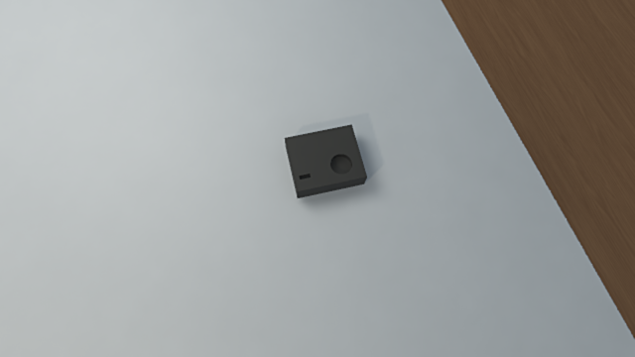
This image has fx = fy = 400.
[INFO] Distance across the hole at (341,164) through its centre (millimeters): 22 millimeters
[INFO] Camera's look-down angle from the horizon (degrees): 70°
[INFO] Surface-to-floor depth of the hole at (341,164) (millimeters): 7 millimeters
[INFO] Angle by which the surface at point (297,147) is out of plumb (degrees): 90°
